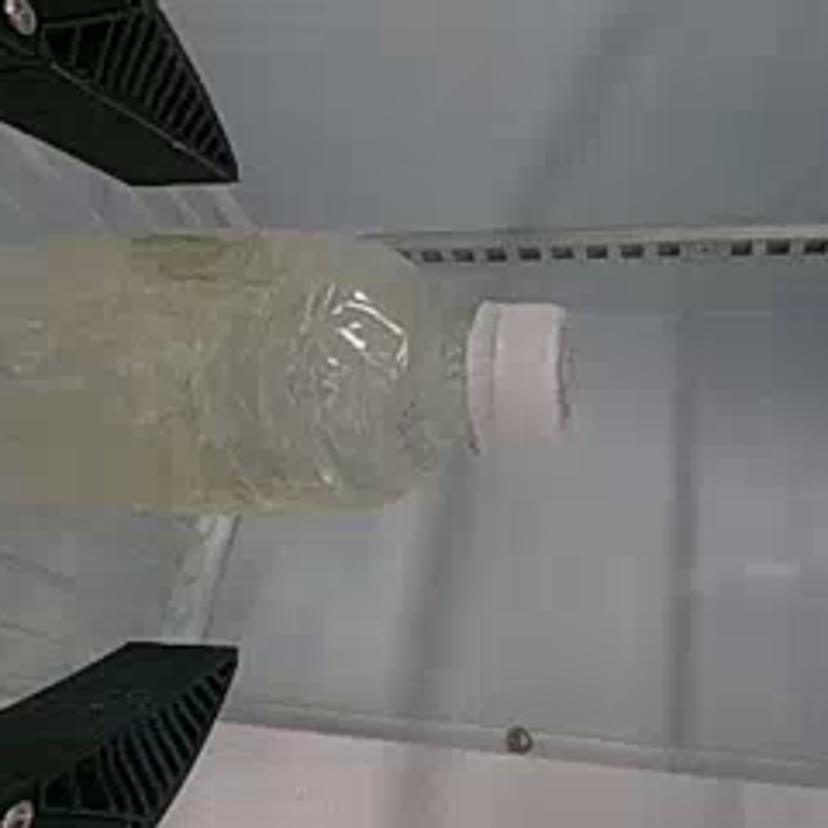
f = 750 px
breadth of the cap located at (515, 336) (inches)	0.7
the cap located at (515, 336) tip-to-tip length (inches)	1.0
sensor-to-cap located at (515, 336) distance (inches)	5.6
